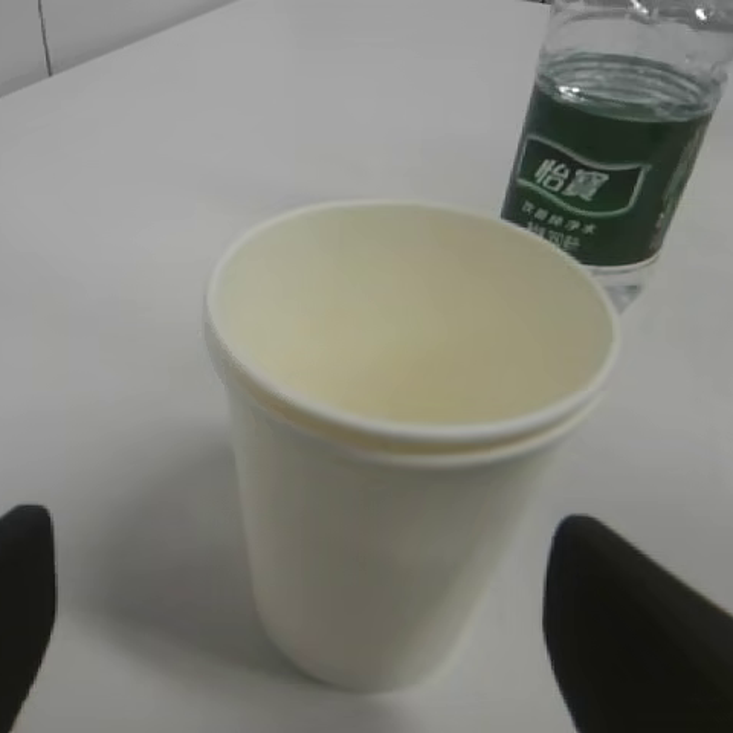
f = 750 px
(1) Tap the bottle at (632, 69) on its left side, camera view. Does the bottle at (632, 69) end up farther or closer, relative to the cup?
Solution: Farther.
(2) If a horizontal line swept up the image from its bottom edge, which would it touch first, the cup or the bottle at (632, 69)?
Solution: The cup.
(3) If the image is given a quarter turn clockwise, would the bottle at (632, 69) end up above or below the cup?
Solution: Below.
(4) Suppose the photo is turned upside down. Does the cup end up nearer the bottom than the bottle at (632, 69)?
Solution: No.
